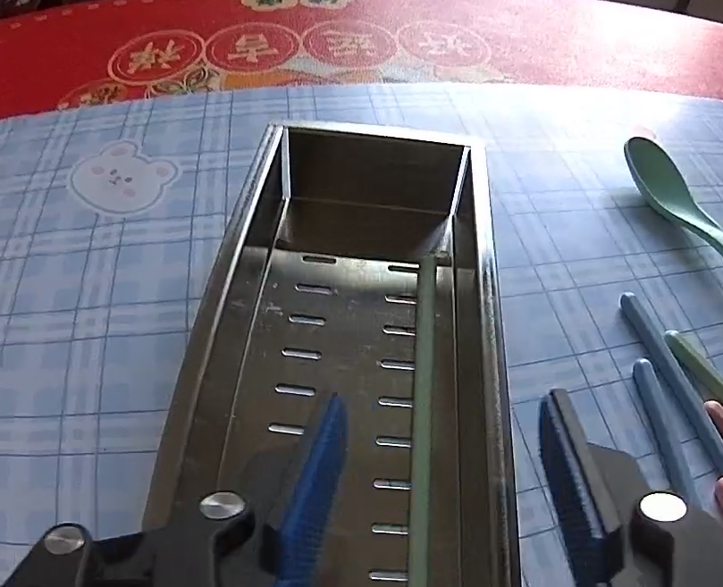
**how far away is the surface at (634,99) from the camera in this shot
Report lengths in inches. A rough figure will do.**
14 inches

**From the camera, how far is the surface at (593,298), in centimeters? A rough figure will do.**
23 centimeters

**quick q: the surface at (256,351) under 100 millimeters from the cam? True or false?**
false

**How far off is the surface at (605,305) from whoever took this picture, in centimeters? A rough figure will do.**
23 centimeters

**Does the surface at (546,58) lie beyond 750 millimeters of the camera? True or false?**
false

